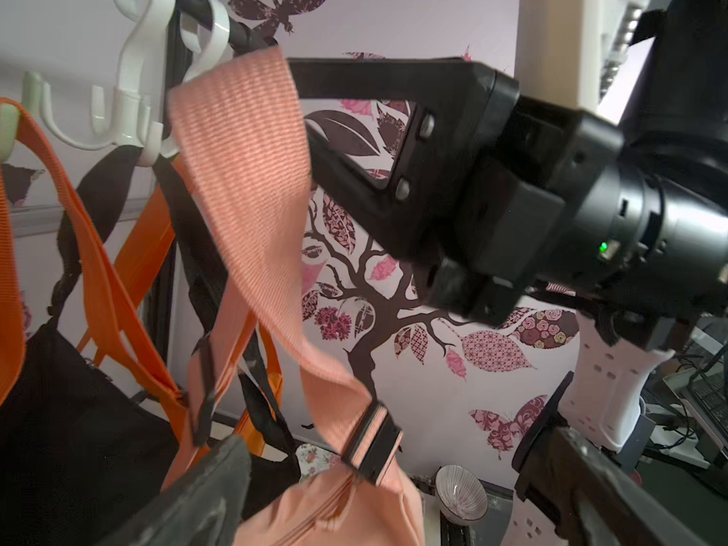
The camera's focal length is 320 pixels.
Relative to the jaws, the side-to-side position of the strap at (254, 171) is 44 mm left.
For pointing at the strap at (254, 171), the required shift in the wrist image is up.
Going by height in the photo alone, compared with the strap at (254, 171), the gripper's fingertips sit lower.
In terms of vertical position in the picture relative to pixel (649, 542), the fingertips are further up.
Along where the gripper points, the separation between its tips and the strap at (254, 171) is 41 mm.
